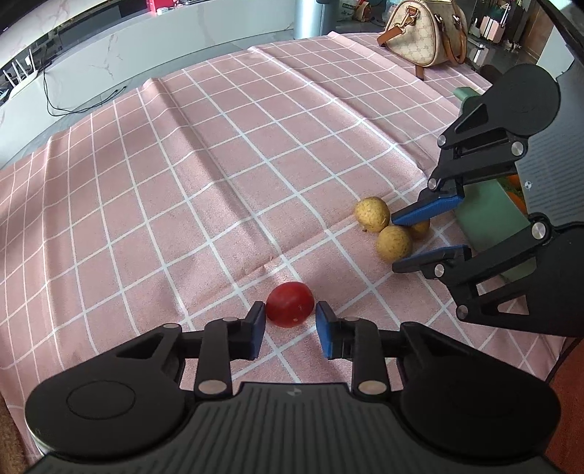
Does the patterned handbag appear to the left or to the right of the small red round fruit located at (289, 304) in the frame?
1) left
2) right
2
I'm trying to figure out the layout here. Is the pink checked cloth located at (218, 164) on the left or the right of the green container located at (485, 215) in the photo?
1) left
2) right
1
The green container located at (485, 215) is fixed in place. Closer to the camera or farther from it: which way does the pink checked cloth located at (218, 164) have to go to reach it?
1) closer
2) farther
1
Does the small red round fruit located at (289, 304) measure less than 2 cm in width?
1) Yes
2) No
2
